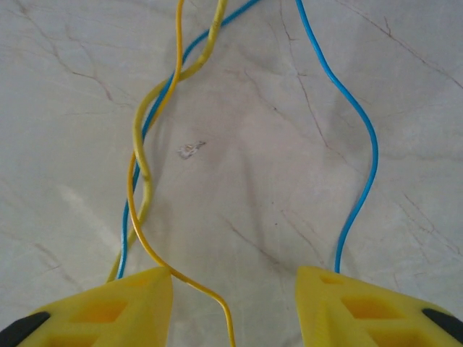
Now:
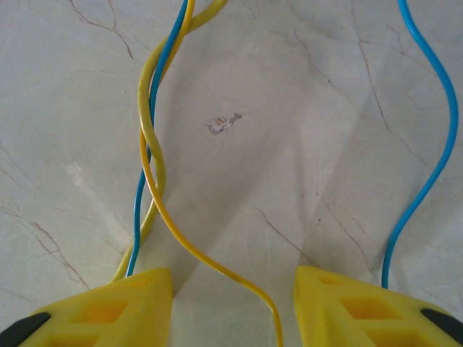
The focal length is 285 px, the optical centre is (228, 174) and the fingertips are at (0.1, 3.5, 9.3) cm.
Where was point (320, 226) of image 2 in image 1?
[277, 229]
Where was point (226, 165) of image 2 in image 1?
[195, 184]
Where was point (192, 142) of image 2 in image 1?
[166, 167]
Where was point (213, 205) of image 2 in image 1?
[187, 217]
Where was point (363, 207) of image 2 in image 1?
[312, 211]
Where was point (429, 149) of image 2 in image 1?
[361, 160]
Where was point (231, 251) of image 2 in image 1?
[204, 254]
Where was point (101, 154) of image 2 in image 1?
[91, 182]
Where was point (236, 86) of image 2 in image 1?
[200, 118]
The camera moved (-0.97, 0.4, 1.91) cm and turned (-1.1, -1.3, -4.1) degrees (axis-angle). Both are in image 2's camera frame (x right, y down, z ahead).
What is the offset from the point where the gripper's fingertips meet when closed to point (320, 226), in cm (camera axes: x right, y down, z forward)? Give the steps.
In image 1: (277, 229)
Lens distortion: small
Without the rotation = (277, 229) rotated by (1.1, 1.3, 4.1) degrees = (280, 227)
Parallax in x = 280 − 320 = -40 px
Pixels from centre = 280 − 228 = 52 px
Depth = (focal length × move right − pixels from centre × move ahead) ÷ parallax = (285 × (-0.97) − 52 × 1.91) ÷ (-40) = (-276.45 − 99.32) ÷ (-40) = -375.77 ÷ (-40) = 9.4 cm
Right of the camera = (x − centre x) × depth ÷ focal length = (320 − 228) × 9.4 ÷ 285 = 3.0 cm
Down from the camera = (y − centre y) × depth ÷ focal length = (226 − 174) × 9.4 ÷ 285 = 1.7 cm
Offset = (right, down, depth) − fingertips = (3.0, 1.7, 9.4) − (0.1, 3.5, 9.3) = (2.9, -1.8, 0.1) cm
Is that point where the fingertips would close? maybe
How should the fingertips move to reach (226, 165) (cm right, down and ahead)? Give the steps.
In image 1: (195, 184)
Lens distortion: small
Without the rotation = (195, 184) rotated by (1.1, 1.3, 4.1) degrees = (201, 176)
Parallax in x = 201 − 226 = -25 px
Pixels from centre = 201 − 228 = -27 px
Depth = (focal length × move right − pixels from centre × move ahead) ÷ parallax = (285 × (-0.97) − (-27) × 1.91) ÷ (-25) = (-276.45 − (-51.57)) ÷ (-25) = -224.88 ÷ (-25) = 9.0 cm
Right of the camera = (x − centre x) × depth ÷ focal length = (226 − 228) × 9.0 ÷ 285 = -0.1 cm
Down from the camera = (y − centre y) × depth ÷ focal length = (165 − 174) × 9.0 ÷ 285 = -0.3 cm
Offset = (right, down, depth) − fingertips = (-0.1, -0.3, 9.0) − (0.1, 3.5, 9.3) = (-0.2, -3.8, -0.3) cm
Is that point where the fingertips would close? no
